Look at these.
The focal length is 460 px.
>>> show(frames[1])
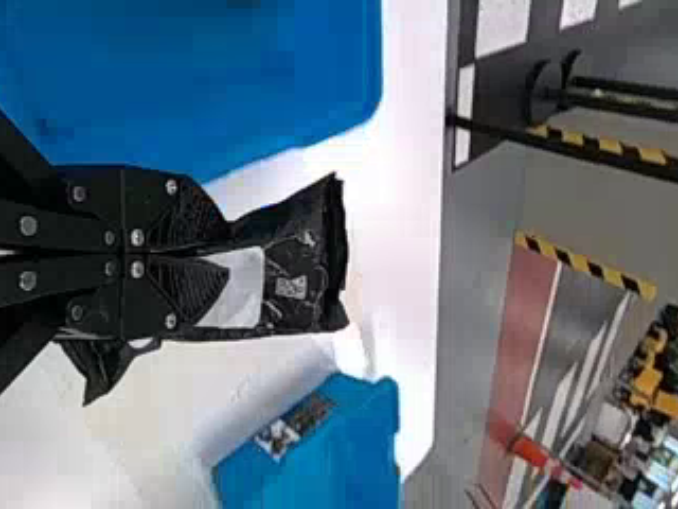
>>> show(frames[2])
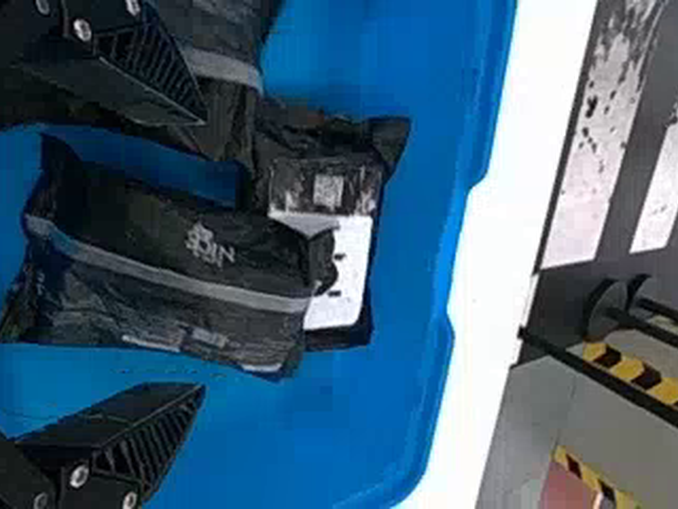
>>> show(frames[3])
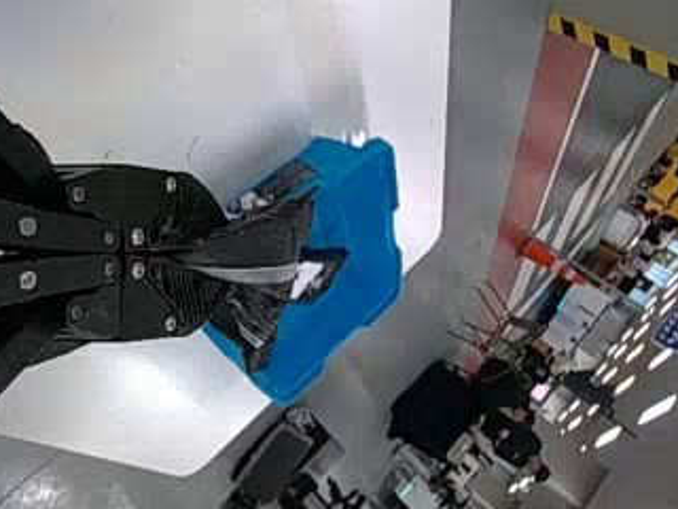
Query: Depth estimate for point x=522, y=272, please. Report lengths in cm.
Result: Approx. 552.1 cm
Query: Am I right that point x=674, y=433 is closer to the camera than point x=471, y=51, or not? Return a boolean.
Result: False
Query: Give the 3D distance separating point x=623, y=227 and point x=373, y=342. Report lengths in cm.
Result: Approx. 758.7 cm
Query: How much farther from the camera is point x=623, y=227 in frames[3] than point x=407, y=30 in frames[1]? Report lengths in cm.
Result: 819.4 cm
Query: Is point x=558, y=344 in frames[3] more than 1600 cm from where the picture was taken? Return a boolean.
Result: False
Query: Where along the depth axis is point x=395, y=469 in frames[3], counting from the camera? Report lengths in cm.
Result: Approx. 648.8 cm
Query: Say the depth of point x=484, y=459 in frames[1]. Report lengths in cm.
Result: Approx. 431.3 cm
